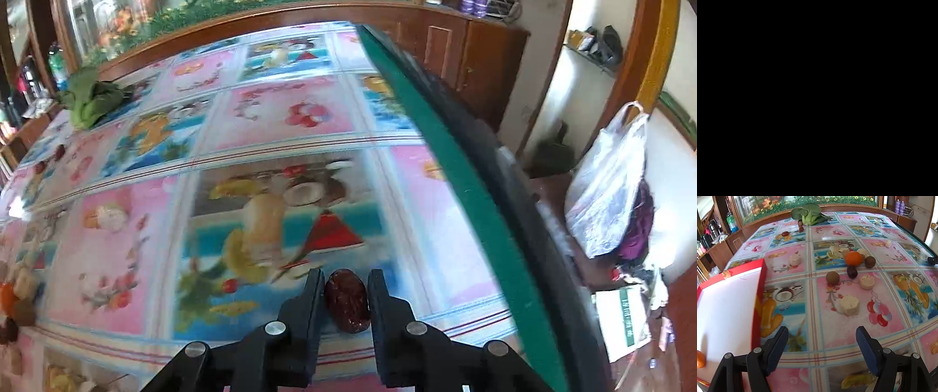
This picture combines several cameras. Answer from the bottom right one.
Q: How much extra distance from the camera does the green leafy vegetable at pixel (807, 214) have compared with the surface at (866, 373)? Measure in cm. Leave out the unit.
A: 27.8
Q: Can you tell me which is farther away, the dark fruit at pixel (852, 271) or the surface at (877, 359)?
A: dark fruit at pixel (852, 271)
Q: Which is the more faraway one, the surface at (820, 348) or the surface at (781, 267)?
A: surface at (781, 267)
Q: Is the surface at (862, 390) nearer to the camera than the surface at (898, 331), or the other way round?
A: surface at (862, 390)
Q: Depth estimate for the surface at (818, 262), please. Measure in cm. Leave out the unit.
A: 23.5
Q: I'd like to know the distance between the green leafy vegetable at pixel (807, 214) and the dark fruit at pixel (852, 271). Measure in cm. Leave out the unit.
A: 35.8
